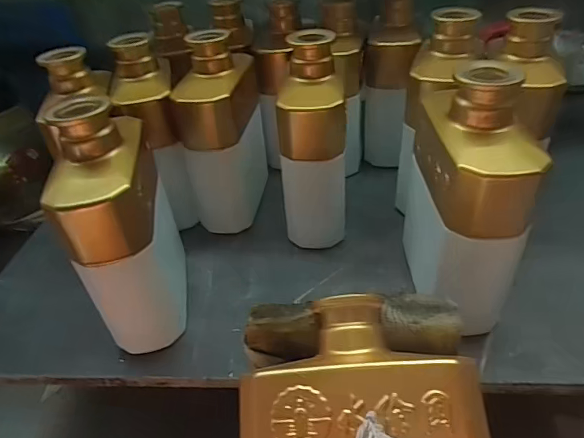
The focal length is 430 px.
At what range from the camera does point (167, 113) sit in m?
0.357

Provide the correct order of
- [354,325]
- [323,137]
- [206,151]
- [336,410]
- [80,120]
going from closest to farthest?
[336,410], [354,325], [80,120], [323,137], [206,151]

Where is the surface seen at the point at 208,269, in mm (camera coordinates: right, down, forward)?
(-71, 43, 369)

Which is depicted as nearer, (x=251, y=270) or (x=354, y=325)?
(x=354, y=325)

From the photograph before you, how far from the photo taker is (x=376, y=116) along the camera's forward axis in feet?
1.521

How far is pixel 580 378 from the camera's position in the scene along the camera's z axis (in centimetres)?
27.2

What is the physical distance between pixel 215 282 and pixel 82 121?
0.165 meters

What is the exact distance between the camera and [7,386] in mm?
394

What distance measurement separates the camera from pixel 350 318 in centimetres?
22.0

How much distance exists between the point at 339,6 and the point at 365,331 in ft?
1.038

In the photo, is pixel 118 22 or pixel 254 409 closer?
pixel 254 409

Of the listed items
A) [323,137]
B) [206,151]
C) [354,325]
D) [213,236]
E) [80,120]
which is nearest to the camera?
[354,325]

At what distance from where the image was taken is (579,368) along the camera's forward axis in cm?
27.7

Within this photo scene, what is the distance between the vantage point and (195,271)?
1.208 ft

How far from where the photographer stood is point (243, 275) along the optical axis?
0.363 metres

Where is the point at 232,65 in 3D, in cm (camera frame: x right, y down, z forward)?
(-5.0, -13.0, 36.7)

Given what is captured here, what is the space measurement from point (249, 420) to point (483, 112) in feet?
0.682

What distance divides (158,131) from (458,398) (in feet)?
0.954

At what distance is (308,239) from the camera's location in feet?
1.239

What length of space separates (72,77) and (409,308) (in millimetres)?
307

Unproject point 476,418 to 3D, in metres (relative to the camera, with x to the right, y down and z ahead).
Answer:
(0.080, 0.087, 0.189)

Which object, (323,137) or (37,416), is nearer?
(323,137)

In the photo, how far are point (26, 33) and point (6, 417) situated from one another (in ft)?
2.030
